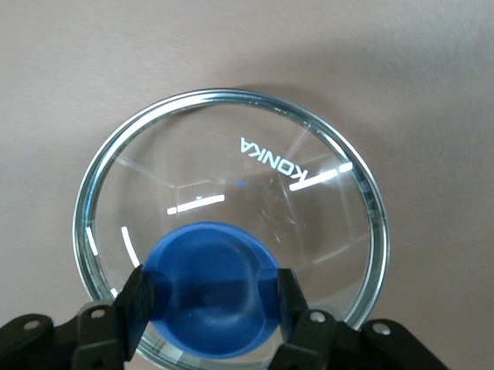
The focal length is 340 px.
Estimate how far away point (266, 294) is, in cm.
13.6
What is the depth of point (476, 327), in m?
0.245
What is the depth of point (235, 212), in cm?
21.5
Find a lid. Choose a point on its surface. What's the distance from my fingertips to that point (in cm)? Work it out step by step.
Where the fingertips would meet: at (215, 296), depth ≈ 16.4 cm
Lid: at (240, 162), depth ≈ 20.7 cm
Ahead = object depth - fingertip depth = 20.7 - 16.4 = 4.3 cm
Right of the fingertips ≈ 1.3 cm
Down from the fingertips ≈ -6.6 cm
Distance = √(ahead² + right² + down²) = √(4.3² + 1.3² + (-6.6)²) = 8.0 cm
